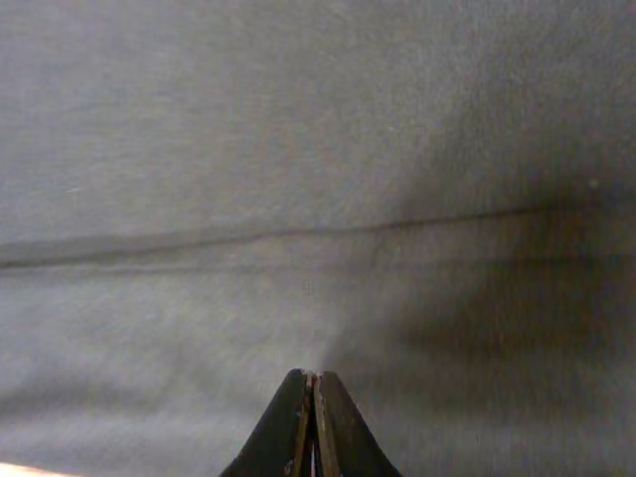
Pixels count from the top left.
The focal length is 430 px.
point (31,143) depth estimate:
5.6 in.
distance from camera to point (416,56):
4.0 in.
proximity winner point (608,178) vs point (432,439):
Point (608,178).
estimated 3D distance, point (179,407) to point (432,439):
3.1 in.
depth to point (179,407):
5.5 in.
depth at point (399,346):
4.5 in.
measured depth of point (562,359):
4.0 in.
